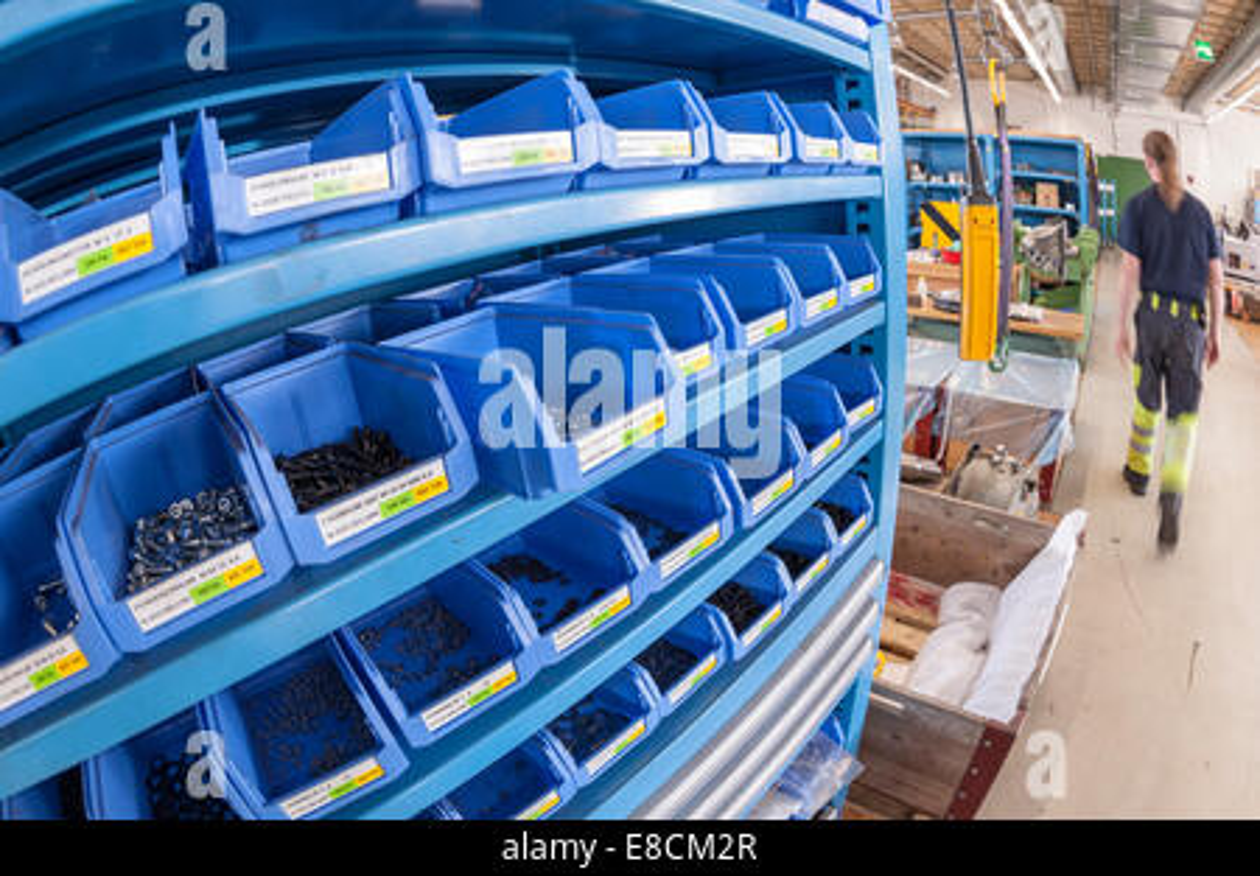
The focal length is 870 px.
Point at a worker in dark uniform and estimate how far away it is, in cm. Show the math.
Location: (1169, 323)
Endpoints: (1166, 547), (1169, 138)
Size in the image = sqrt((1169 - 1166)**2 + (547 - 138)**2) = 409 px
Physical size ~ 173.1 cm
Distance = focal length * physical size / size in the image = 870 * 173.1 / 409 = 368.2 cm
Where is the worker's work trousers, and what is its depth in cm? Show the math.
Location: (1166, 387)
Endpoints: (1163, 491), (1169, 298)
Size in the image = sqrt((1169 - 1163)**2 + (491 - 298)**2) = 193 px
Physical size ~ 83.5 cm
Distance = focal length * physical size / size in the image = 870 * 83.5 / 193 = 376.4 cm
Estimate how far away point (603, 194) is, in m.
1.204
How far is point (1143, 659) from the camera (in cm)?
297.6
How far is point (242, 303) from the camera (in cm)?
97.7
